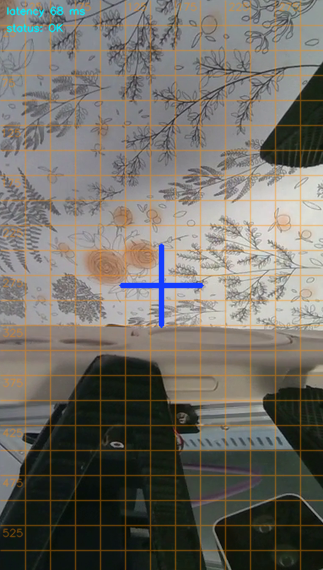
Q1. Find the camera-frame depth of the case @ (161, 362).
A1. 0.090 m

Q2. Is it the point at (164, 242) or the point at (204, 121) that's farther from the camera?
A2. the point at (164, 242)

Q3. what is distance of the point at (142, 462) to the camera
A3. 0.082 m

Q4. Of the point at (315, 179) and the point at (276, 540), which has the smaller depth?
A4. the point at (276, 540)

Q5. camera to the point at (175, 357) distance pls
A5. 0.091 m

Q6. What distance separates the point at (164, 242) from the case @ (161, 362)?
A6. 0.221 m

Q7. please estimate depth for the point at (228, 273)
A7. 0.307 m

